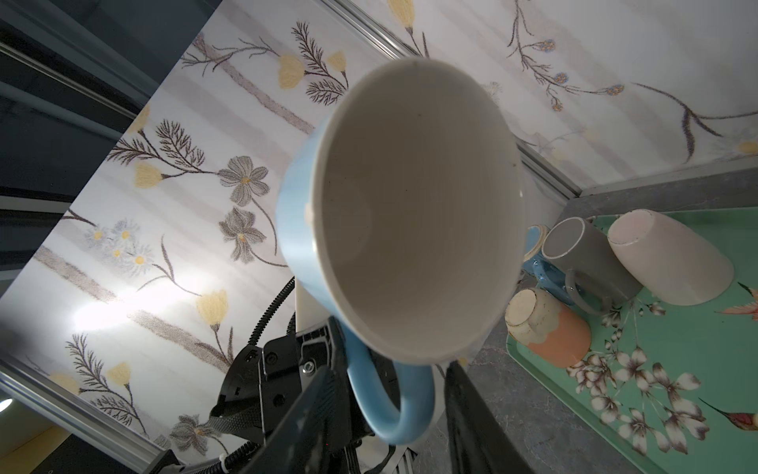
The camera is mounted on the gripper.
Prompt: Distance of the orange mug from the gripper fingertips?
Response: 15.6 inches

Prompt: Along the gripper's pointing direction, how far is the fingertip plane from the tray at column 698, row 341?
Response: 5.8 inches

Prompt: The gripper needs to line up with the tray; what side-to-side move does that take?
Response: Right by 13.8 inches

